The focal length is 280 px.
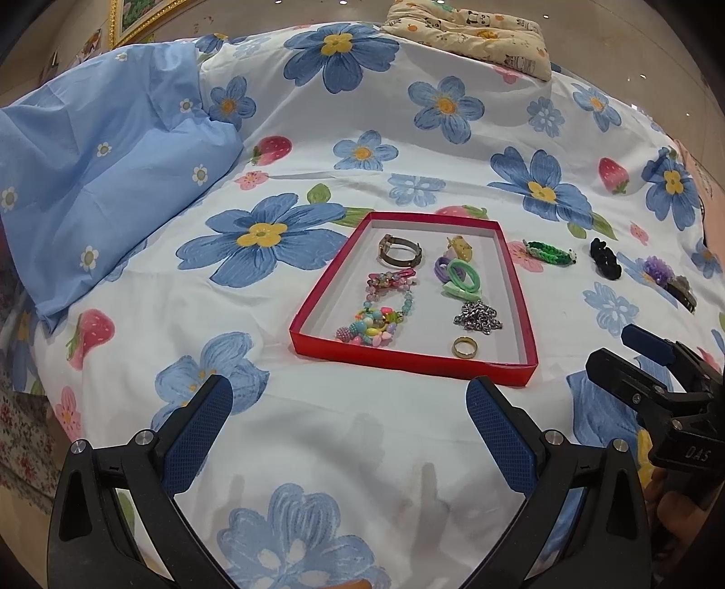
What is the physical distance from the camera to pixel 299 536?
0.363 feet

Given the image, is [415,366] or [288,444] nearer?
[288,444]

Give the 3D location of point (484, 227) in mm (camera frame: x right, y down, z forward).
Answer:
(210, -111, 393)

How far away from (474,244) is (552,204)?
10.27 inches

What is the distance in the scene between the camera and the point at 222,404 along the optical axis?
9.4 cm

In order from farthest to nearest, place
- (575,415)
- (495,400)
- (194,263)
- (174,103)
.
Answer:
(174,103) → (194,263) → (575,415) → (495,400)

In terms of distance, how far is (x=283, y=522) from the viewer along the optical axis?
117 millimetres

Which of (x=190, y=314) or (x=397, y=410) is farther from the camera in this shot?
(x=190, y=314)

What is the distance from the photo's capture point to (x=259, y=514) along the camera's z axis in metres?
0.120

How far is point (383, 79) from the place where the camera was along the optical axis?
1.582 feet

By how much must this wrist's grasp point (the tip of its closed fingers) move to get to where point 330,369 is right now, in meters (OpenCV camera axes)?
(-0.013, 0.016, 0.066)

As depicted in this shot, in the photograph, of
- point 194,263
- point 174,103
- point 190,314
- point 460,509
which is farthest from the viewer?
point 174,103

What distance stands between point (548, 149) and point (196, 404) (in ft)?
2.582

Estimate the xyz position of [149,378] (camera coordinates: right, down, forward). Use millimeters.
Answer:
(-196, 79, 215)

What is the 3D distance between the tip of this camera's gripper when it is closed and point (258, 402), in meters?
0.078

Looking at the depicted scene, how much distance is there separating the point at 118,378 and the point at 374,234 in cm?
39.3

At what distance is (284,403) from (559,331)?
0.895ft

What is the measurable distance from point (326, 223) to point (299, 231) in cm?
4.6

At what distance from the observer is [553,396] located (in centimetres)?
15.1

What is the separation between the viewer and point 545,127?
1.523 ft

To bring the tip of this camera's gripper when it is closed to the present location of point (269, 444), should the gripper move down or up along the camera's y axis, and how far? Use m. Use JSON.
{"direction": "down", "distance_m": 0.056}

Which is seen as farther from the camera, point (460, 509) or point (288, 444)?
point (288, 444)

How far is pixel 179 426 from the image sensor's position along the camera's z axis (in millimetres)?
69

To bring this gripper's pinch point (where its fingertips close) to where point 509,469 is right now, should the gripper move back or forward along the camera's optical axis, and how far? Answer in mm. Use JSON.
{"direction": "back", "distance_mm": 64}

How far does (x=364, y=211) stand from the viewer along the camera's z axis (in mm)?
474

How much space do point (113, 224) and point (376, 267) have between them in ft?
1.579

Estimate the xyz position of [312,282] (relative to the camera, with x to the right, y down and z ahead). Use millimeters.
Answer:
(-44, -19, 329)
